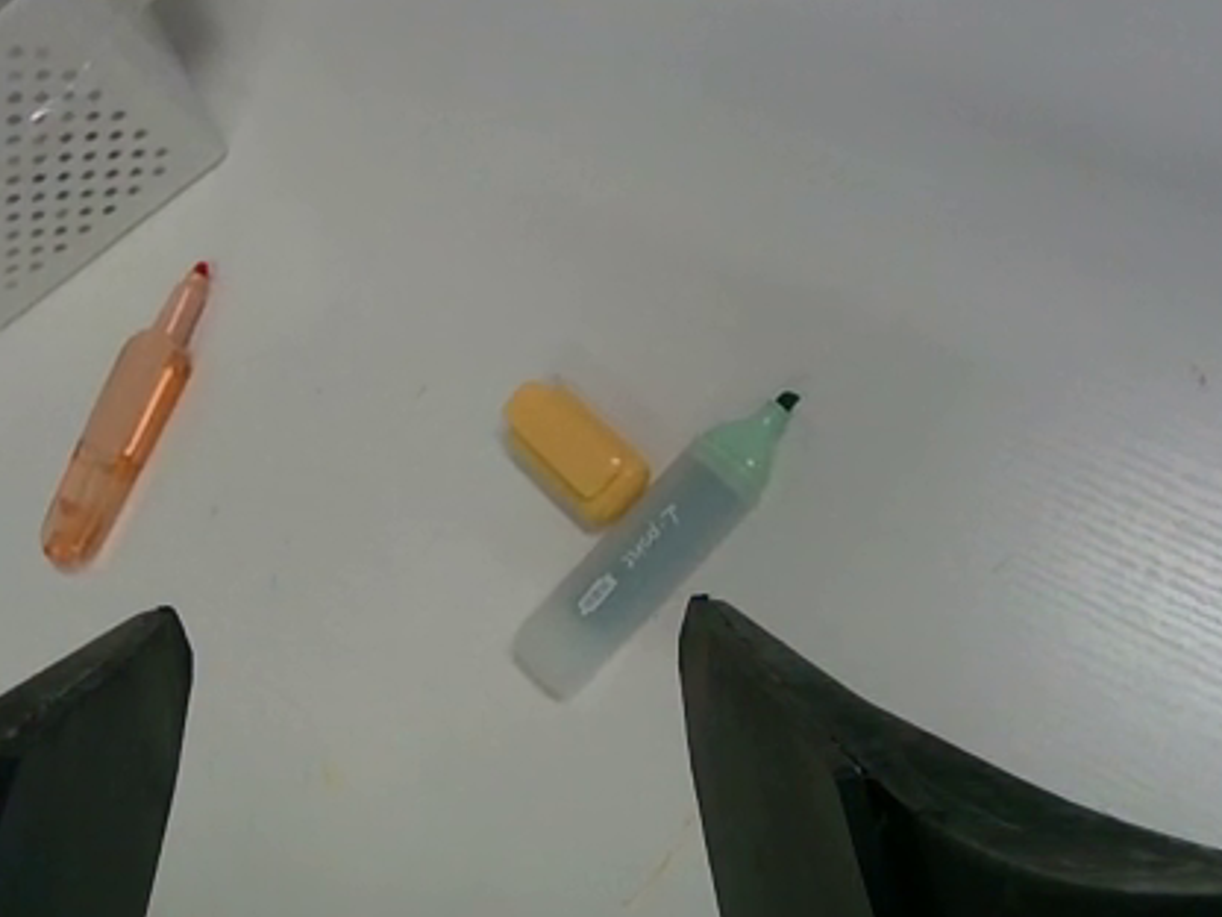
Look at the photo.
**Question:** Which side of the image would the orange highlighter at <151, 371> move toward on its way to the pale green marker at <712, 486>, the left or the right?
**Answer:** right

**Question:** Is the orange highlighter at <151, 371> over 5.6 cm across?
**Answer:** No.

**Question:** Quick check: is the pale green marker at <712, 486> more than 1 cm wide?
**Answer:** Yes.

